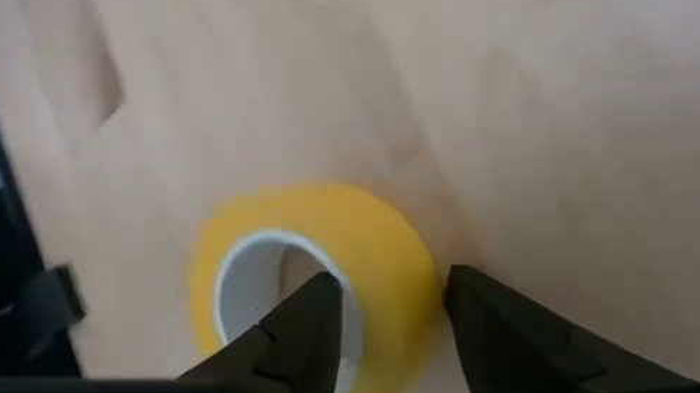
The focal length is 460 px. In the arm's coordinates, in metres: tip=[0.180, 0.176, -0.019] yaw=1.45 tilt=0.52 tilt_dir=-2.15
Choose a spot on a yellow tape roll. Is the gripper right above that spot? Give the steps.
Yellow tape roll: pixel (393, 285)
Spot straight below the gripper: (396, 281)
Offset right in the image ~ 0.006 m
Offset up in the image ~ 0.004 m
Image right, in the arm's axes = (cos(yaw), sin(yaw)) = (cos(1.45), sin(1.45)) = (0.121, 0.993)
Image up, in the arm's axes = (-sin(yaw), cos(yaw)) = (-0.993, 0.121)
Move = offset right * image right + offset up * image up = 0.006 * (0.121, 0.993) + 0.004 * (-0.993, 0.121) = (-0.003, 0.006) m
New position = tip + move = (0.180, 0.176) + (-0.003, 0.006) = (0.177, 0.182) m
Length of the move = sqrt((-0.003)**2 + 0.006**2) = 0.007 m
Lined up (within 0.02 m)? 0.007 < 0.02, so yes
